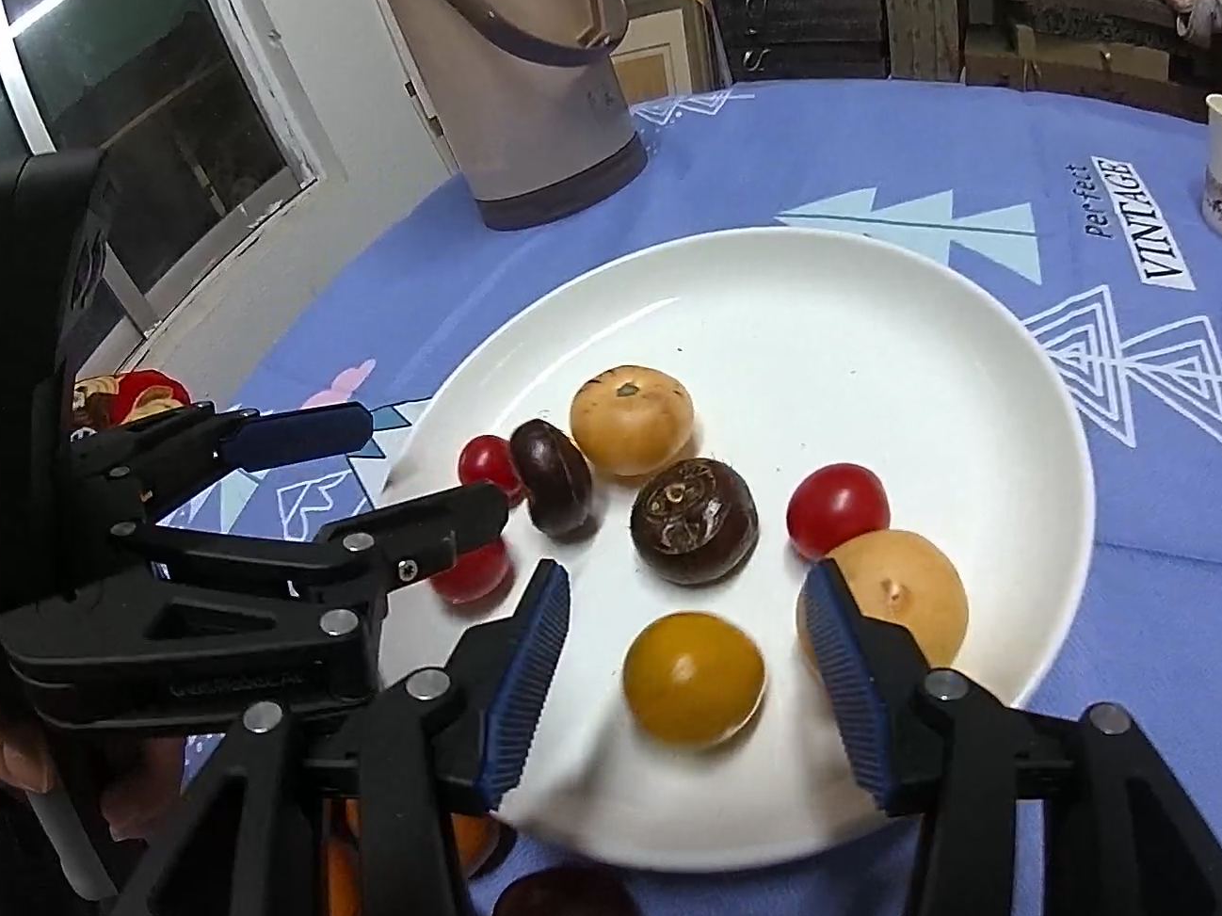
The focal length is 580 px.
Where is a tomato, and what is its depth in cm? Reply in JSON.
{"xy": [837, 511], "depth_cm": 16.0}
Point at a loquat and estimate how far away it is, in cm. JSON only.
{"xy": [910, 597], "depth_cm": 12.6}
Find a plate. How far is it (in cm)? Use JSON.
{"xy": [882, 338], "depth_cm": 23.1}
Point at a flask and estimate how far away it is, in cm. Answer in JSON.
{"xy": [505, 47], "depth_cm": 31.6}
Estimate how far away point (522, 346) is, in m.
0.267
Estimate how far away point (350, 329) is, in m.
0.405
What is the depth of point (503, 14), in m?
0.307
